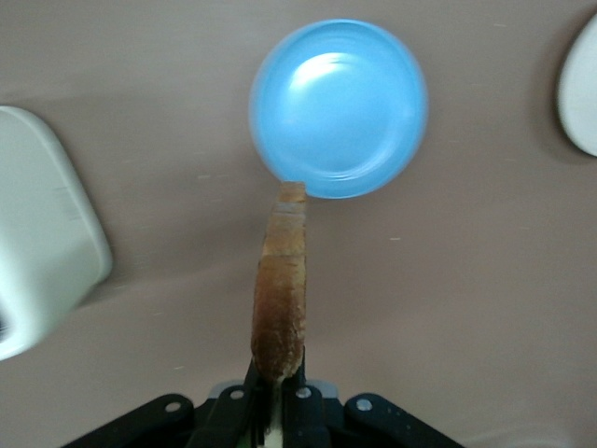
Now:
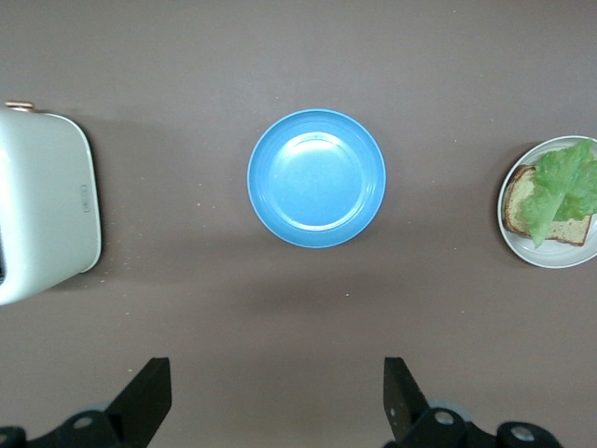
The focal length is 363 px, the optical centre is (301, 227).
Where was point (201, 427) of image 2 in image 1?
hidden
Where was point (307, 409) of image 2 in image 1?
[371, 362]
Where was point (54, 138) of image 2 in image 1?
[1, 139]
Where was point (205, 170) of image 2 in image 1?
[200, 133]
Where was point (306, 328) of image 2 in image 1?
[355, 284]
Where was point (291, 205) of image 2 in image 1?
[312, 153]
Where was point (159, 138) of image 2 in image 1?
[132, 107]
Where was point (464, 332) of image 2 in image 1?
[527, 250]
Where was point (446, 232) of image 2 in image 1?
[497, 143]
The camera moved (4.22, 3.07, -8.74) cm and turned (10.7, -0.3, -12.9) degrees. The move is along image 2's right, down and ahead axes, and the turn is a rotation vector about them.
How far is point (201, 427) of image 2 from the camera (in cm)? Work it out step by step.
Match in image 1: hidden, so can't triangulate
Estimated depth ≈ 62.1 cm
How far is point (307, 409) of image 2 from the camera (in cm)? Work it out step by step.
Match in image 1: (371, 362)
Lens distortion: small
Without the rotation = (371, 362) rotated by (-10.7, 0.3, 12.9) degrees = (337, 460)
Shift in y = 460 - 409 = 51 px
Pixels from centre = 460 - 227 = 233 px
Depth = (focal length · move down - pixels from centre · move ahead) / shift = (363 · 3.07 - 233 · (-8.74)) / 51 = (1114.41 - (-2036.42)) / 51 = 3150.83 / 51 = 61.8 cm
